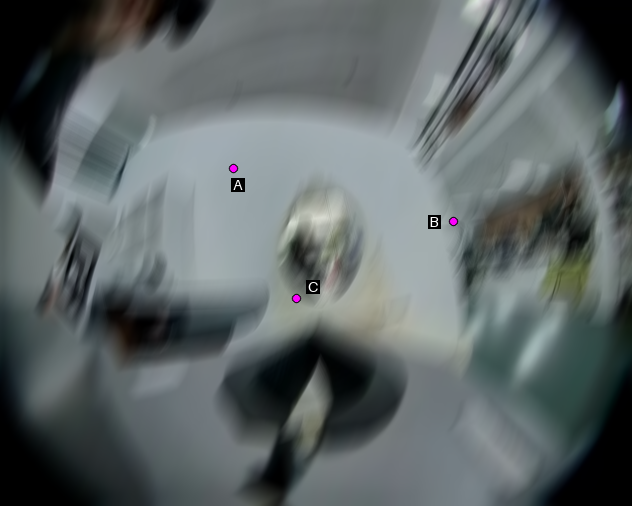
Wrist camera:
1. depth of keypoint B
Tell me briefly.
Somewhere near 2722 mm.
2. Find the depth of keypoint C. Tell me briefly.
Depth: 794 mm.
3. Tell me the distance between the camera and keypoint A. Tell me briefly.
953 mm.
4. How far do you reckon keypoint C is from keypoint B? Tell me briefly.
About 3964 mm, straight-line.
